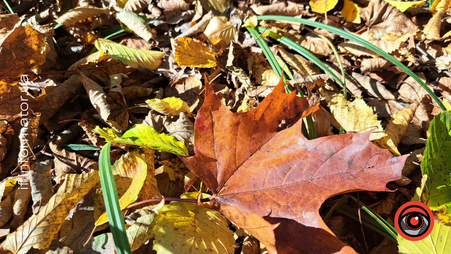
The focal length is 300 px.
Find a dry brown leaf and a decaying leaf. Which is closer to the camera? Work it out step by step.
Dry brown leaf: at (106, 105), depth ≈ 19.5 cm
Decaying leaf: at (144, 138), depth ≈ 16.9 cm
Depths: 16.9 < 19.5
Closer to the camera: decaying leaf
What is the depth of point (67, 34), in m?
0.25
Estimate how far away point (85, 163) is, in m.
0.18
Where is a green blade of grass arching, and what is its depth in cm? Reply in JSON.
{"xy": [360, 42], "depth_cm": 19.5}
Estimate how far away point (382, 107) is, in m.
0.20
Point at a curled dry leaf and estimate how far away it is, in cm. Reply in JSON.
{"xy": [130, 54], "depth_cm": 22.9}
